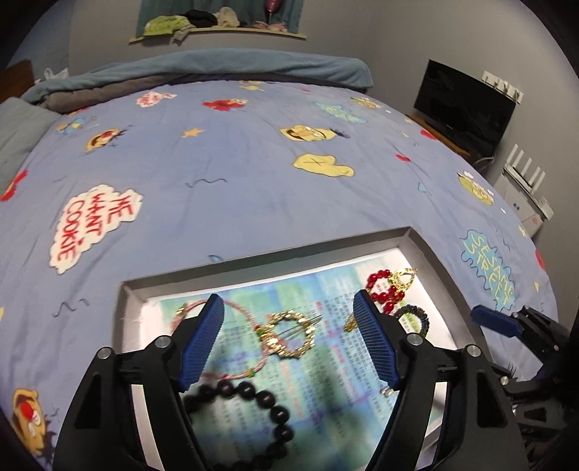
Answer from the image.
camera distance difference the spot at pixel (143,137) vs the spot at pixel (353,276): 14.8 centimeters
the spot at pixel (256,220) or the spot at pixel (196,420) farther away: The spot at pixel (256,220)
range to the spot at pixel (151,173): 28.4 centimeters
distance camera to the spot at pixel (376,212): 28.6 centimeters
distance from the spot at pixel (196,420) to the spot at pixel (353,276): 19.0 centimeters
